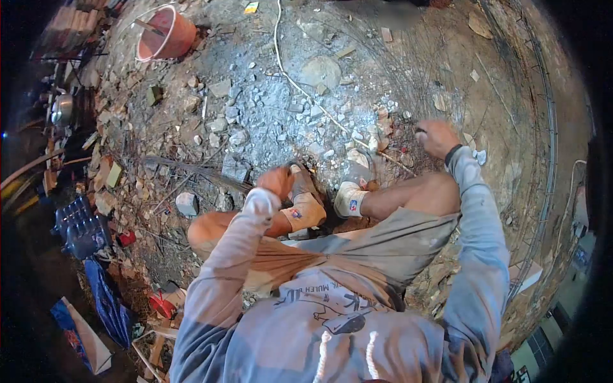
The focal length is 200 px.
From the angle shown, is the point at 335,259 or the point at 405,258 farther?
the point at 335,259

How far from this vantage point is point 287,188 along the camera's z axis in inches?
18.89

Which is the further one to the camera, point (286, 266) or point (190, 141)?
point (190, 141)

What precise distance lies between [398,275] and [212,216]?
46.8cm

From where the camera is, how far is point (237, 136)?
2.279 feet

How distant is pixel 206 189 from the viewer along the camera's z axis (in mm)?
785

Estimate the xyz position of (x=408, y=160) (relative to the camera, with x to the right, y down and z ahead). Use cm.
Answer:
(40.0, -9.8, 65.5)

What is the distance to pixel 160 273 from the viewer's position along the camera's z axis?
96.7 centimetres

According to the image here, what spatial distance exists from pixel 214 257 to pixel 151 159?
2.705ft

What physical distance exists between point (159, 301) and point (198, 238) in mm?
848

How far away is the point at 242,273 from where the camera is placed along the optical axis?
33.8 centimetres

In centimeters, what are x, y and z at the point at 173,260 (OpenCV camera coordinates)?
(-75.3, 43.7, 91.9)

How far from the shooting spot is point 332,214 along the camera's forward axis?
2.456ft

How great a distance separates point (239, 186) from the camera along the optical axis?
71.8 cm

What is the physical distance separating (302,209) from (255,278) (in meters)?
0.265

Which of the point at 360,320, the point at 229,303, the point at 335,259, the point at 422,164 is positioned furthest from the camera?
the point at 422,164

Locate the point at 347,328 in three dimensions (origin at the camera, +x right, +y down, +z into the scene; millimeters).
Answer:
(55, 170, 185)

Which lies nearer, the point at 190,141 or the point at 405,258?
the point at 405,258

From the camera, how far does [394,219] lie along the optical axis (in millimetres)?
404

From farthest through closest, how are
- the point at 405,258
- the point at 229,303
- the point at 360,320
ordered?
the point at 405,258
the point at 229,303
the point at 360,320

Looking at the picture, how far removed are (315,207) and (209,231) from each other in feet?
1.109

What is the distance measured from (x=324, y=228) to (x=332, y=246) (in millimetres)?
99

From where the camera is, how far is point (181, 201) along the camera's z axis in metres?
0.780
